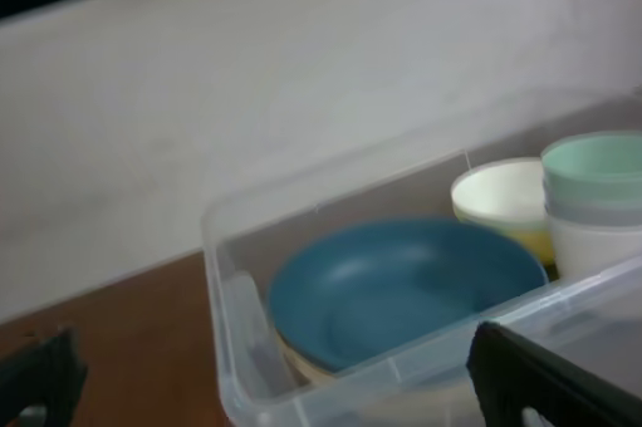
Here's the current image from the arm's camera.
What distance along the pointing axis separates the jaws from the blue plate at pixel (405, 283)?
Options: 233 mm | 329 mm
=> 233 mm
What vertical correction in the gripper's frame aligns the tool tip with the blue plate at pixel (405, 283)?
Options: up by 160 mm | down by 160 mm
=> down by 160 mm
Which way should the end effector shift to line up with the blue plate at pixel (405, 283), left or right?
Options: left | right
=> right
